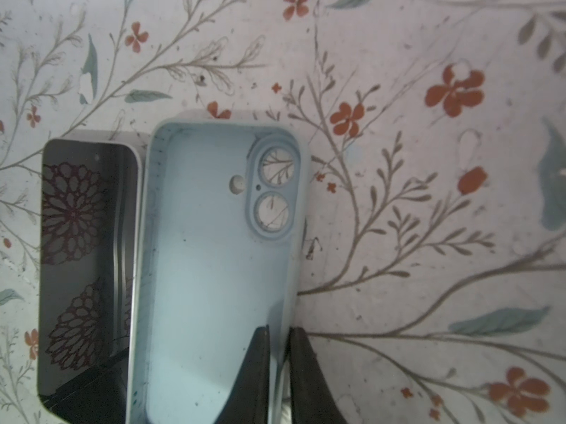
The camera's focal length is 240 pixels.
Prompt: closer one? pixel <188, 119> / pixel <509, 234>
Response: Pixel <509, 234> is the nearer one.

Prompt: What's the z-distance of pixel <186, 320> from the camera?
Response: Estimated at 113mm.

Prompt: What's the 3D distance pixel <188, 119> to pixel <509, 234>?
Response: Best guess: 128mm.

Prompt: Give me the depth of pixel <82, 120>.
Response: Looks like 131mm.

